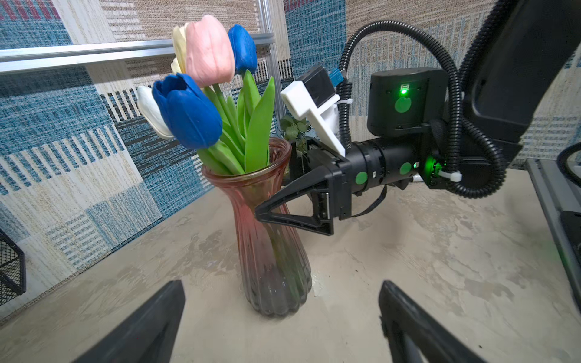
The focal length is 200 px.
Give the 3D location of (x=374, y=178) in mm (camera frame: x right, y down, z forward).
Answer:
(108, 3, 231)

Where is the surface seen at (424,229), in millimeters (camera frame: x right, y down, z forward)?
(263, 92, 368)

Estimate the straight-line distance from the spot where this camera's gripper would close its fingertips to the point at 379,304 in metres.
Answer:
0.051

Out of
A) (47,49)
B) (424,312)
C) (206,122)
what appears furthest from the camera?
(47,49)

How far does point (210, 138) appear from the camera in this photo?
0.159m

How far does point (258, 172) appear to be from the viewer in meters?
0.189

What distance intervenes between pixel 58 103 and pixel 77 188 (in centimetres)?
16.6

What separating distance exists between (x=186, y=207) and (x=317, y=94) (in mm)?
521

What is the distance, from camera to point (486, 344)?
22.2cm

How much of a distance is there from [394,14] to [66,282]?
0.976 metres

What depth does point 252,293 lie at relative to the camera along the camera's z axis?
0.271 m

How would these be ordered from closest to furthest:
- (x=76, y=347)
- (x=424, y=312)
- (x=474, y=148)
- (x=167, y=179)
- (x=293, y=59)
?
(x=424, y=312) → (x=474, y=148) → (x=76, y=347) → (x=167, y=179) → (x=293, y=59)

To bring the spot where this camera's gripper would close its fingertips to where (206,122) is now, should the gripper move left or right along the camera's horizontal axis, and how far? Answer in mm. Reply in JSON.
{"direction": "left", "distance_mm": 54}

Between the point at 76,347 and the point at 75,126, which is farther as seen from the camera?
the point at 75,126

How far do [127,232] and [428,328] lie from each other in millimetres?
645

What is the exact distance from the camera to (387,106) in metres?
0.212

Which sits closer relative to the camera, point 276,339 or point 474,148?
point 474,148

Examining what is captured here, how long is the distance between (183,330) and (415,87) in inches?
16.15

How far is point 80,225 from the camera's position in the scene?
45.7 centimetres

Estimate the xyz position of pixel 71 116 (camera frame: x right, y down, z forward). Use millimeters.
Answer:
(-433, -114, 424)

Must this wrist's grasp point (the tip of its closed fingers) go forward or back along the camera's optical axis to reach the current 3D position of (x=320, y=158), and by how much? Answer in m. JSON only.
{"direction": "forward", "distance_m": 0.124}

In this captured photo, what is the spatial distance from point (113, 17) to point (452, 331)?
0.776 m

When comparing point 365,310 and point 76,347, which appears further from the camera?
point 76,347

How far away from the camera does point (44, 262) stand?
0.422 m

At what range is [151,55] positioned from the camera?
0.466 metres

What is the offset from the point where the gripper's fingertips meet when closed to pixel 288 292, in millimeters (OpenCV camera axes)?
(13, 92, 170)

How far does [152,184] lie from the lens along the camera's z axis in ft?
1.841
